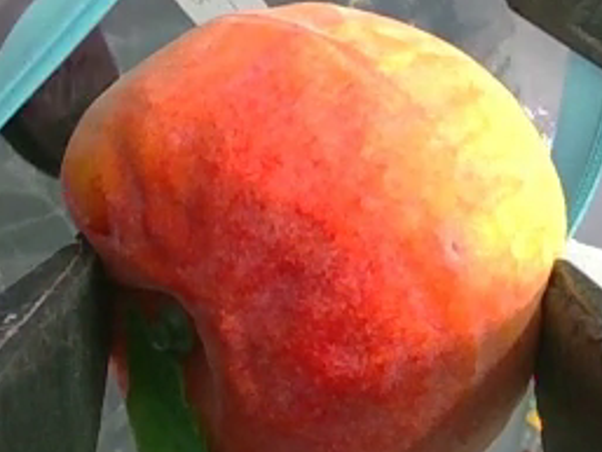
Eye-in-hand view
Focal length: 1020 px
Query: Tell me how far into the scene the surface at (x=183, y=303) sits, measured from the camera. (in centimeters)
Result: Roughly 13 cm
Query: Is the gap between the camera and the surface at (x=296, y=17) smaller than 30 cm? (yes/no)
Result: Yes
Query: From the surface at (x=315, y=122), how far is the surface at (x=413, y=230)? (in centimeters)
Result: Roughly 2 cm
